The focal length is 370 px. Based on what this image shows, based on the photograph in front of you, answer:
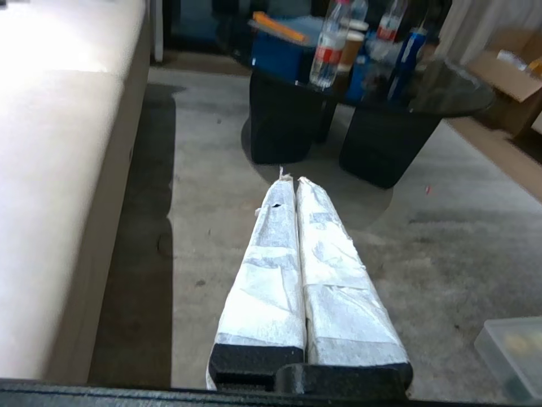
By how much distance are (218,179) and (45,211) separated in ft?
2.90

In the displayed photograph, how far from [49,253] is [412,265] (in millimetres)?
1022

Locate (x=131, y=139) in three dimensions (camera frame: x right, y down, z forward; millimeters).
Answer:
(-390, -178, 1014)

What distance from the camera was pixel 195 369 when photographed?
30.17 inches

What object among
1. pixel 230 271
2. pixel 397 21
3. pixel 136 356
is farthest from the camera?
pixel 397 21

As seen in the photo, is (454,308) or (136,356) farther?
(454,308)

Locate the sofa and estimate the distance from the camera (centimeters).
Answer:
(11, 169), 48.1 centimeters

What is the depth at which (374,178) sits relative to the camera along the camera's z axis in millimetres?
1459

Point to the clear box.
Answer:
(496, 345)

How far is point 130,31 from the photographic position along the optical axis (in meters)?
1.08

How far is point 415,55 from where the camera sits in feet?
3.98

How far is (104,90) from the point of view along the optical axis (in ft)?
2.46

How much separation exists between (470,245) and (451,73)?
58.8 centimetres

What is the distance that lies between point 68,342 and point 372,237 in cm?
100.5

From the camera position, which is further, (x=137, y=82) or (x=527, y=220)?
(x=527, y=220)

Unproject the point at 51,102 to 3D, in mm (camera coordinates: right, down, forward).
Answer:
(-395, -181, 646)

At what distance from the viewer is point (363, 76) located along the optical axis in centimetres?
109.7

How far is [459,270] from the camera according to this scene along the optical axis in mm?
1170

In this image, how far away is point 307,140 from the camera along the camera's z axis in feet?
4.72
